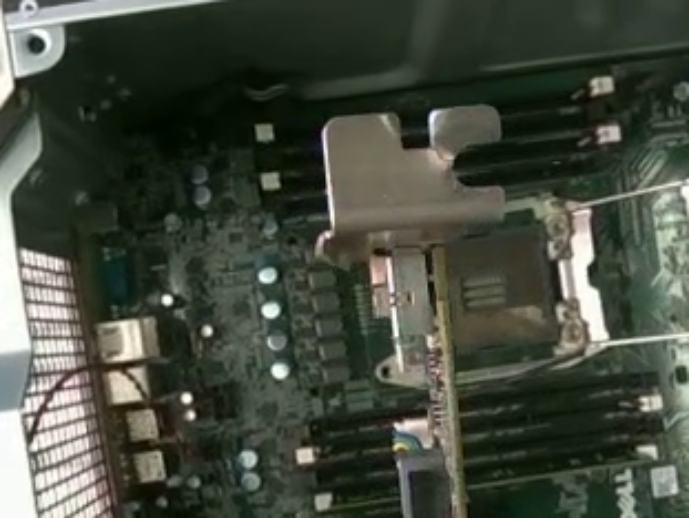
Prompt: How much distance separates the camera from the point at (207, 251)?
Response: ~15.1in

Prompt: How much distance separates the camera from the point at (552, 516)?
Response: ~14.6in

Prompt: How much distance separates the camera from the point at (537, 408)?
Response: ~14.7in

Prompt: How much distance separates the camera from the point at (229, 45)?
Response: ~12.1in

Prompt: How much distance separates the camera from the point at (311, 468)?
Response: ~14.5in

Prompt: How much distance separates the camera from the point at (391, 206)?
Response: ~5.4in

